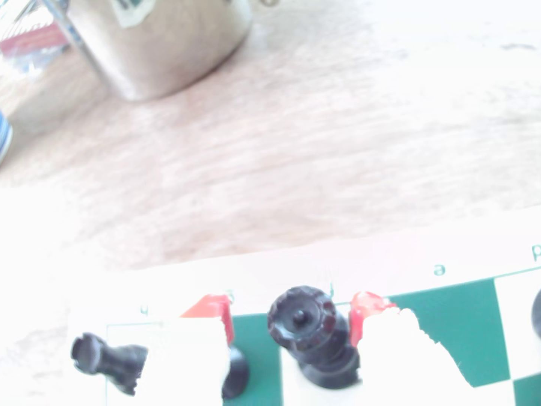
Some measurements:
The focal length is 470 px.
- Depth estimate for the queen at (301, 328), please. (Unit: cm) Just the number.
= 10
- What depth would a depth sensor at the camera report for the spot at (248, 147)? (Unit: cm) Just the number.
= 20
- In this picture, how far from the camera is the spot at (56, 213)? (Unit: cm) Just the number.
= 22
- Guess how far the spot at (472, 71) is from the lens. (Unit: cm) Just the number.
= 19
